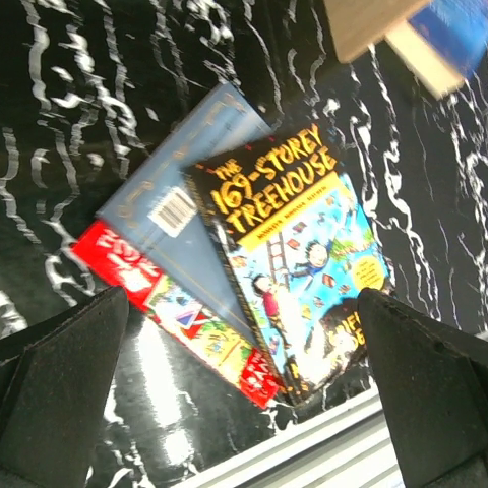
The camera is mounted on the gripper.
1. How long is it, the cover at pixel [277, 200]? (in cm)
18.9 cm
